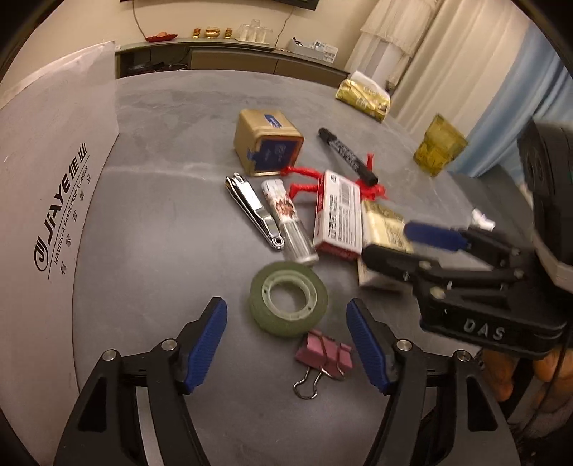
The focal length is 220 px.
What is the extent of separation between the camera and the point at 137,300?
110 mm

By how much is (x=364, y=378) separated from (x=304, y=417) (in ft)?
0.16

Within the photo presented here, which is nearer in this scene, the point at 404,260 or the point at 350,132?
the point at 404,260

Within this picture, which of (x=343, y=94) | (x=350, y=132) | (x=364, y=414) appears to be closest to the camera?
(x=364, y=414)

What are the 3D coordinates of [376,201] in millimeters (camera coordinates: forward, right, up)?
(237, 104, 48)

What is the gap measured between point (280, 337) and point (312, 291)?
0.116 feet

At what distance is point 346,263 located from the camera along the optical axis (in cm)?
17.2

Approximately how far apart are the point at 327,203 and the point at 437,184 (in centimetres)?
34.4

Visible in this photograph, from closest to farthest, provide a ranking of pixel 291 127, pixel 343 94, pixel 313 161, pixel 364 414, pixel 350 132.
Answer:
pixel 364 414 < pixel 291 127 < pixel 313 161 < pixel 350 132 < pixel 343 94

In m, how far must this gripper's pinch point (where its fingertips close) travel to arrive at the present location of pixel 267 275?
0.02

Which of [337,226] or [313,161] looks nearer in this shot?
[337,226]

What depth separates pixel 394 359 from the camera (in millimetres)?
68

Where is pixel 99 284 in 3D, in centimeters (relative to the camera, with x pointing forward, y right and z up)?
(10.4, -12.4, -2.7)

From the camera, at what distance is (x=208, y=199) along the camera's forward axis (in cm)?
16.8

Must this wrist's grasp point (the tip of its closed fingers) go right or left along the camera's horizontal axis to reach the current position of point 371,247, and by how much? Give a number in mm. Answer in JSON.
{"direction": "right", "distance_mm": 57}

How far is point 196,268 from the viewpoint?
0.14 meters

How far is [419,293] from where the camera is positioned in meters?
0.10

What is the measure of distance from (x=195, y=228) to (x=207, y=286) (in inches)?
1.80

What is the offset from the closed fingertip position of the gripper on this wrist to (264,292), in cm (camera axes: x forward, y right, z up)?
(0.2, -1.3, 0.4)

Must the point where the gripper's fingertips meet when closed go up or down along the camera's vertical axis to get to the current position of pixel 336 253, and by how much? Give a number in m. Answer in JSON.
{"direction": "up", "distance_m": 0.027}

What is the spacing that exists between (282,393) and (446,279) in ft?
0.36

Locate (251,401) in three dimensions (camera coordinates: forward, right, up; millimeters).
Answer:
(99, -19, -89)

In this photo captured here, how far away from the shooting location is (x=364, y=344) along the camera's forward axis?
85mm

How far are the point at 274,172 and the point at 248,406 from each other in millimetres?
190

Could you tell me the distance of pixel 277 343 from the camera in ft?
0.40

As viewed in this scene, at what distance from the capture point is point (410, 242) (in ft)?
0.60
